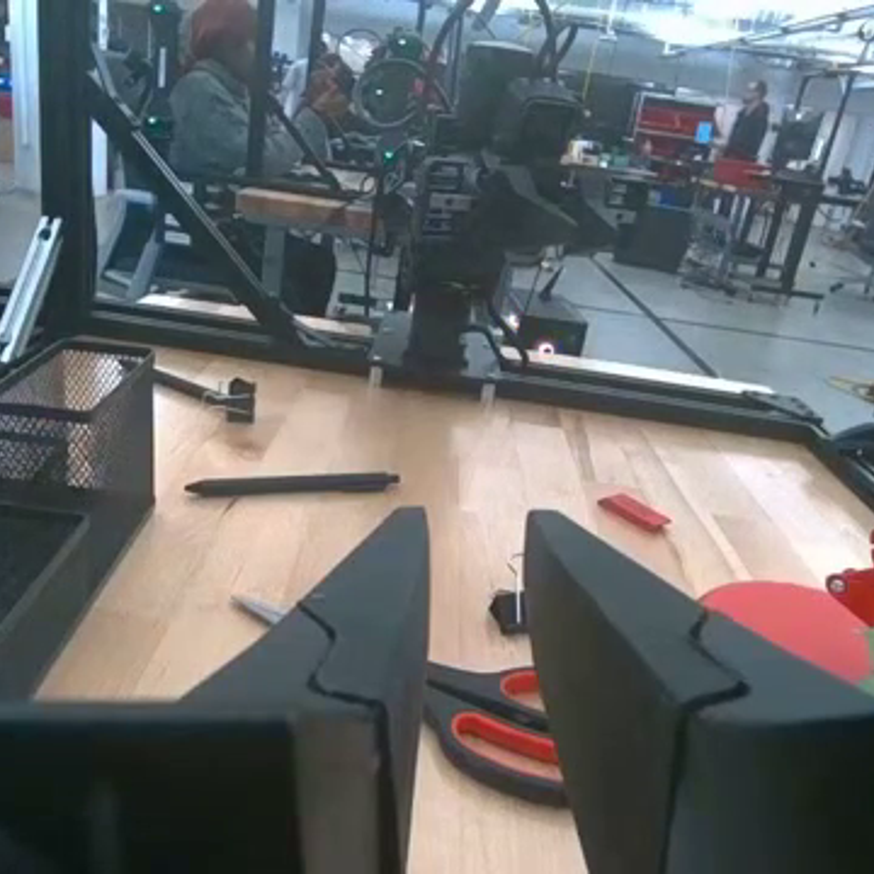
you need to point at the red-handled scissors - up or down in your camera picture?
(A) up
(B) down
B
